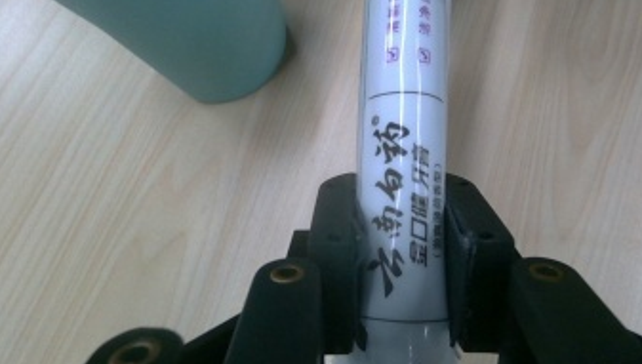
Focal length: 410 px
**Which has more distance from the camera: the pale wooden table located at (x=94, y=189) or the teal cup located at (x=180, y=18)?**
The pale wooden table.

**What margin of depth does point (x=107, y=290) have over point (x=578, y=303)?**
141 mm.

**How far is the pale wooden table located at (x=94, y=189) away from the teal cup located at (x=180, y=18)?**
111 mm.

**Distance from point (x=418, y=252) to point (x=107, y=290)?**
171 mm.

